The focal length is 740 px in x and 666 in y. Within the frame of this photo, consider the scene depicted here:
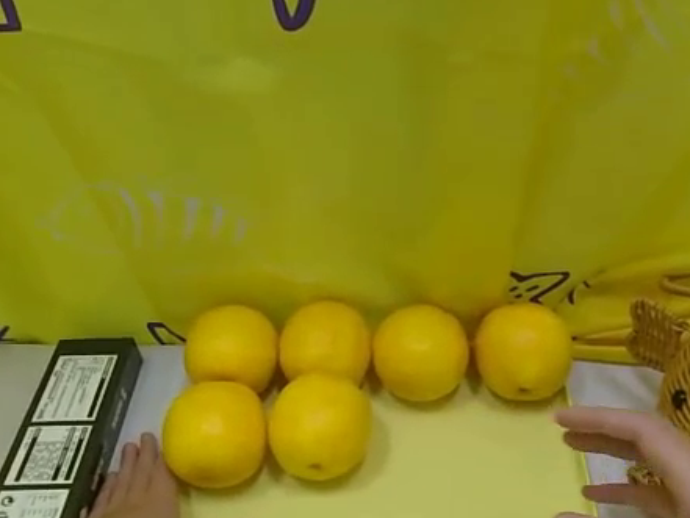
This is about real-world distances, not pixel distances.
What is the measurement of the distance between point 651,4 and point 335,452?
0.367 m

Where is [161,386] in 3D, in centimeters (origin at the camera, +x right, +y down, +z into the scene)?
(-16.0, 12.3, 64.2)

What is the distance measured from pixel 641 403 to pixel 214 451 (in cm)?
33.5

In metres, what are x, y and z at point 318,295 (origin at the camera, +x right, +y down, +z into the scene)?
(-0.021, 0.033, 0.598)

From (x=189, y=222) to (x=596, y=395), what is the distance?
1.157 feet

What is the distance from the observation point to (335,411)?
1.676 ft

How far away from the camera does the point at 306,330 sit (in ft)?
1.911

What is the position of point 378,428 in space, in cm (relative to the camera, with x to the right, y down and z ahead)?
(2.6, 15.0, 57.7)

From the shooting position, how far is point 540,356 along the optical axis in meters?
0.553

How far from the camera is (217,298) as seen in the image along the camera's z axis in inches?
24.40

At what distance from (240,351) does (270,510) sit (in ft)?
0.449

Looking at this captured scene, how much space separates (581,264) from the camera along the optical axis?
60.0 centimetres

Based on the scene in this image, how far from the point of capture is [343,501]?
20.52 inches

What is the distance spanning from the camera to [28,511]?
0.496m

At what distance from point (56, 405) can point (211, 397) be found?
0.141m

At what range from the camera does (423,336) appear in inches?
22.34

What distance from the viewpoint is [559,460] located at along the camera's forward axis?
1.750 ft
